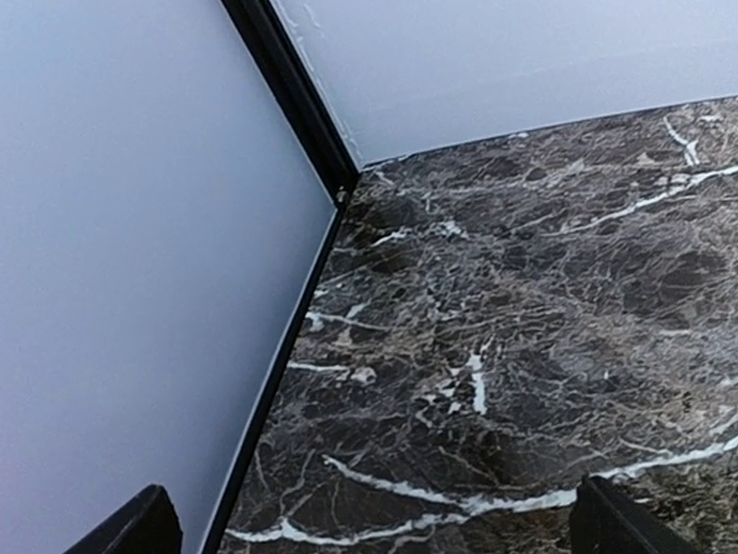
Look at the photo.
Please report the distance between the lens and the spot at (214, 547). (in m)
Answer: Roughly 0.251 meters.
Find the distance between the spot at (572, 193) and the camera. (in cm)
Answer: Around 33.4 centimeters.
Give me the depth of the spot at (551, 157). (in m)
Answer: The depth is 0.373 meters.
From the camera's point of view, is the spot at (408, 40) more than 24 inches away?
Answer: Nope
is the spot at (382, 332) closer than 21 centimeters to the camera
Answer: Nope
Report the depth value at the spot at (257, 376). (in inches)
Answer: 14.1 inches from the camera.
